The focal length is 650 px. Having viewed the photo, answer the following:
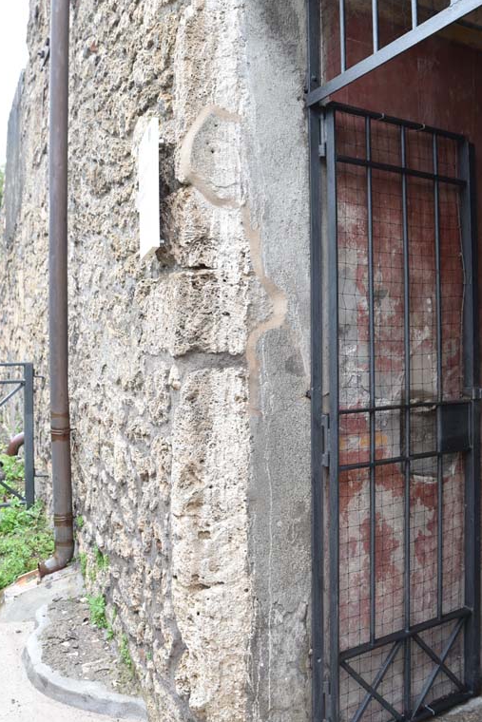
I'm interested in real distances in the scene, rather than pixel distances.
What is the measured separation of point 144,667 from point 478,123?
8.71 feet

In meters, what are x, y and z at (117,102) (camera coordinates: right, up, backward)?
(-0.54, 1.13, -2.80)

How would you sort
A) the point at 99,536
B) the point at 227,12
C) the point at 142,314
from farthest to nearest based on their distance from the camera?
the point at 99,536
the point at 142,314
the point at 227,12

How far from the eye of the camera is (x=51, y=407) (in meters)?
3.71

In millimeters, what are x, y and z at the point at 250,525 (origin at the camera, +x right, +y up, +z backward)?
(31, -527, -2108)

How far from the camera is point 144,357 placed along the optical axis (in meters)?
2.51

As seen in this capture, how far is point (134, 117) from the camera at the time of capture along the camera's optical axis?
8.45 ft

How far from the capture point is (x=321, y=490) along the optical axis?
7.25 feet

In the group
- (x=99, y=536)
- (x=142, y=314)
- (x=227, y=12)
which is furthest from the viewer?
(x=99, y=536)

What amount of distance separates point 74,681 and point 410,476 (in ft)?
5.14

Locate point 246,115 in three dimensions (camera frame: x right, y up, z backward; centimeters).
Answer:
(2, 80, -207)

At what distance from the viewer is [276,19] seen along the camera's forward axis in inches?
83.2

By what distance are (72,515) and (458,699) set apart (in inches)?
86.2

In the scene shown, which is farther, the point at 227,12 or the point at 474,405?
the point at 474,405

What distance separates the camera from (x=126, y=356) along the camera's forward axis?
2739mm

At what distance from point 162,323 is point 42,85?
304 centimetres

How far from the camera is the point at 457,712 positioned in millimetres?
2600

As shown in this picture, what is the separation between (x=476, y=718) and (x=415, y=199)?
6.65 ft

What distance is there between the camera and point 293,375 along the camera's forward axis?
7.10 feet

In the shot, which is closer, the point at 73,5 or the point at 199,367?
the point at 199,367

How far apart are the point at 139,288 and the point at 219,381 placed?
0.65 metres

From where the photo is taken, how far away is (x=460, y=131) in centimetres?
272

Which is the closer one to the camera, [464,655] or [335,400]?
[335,400]
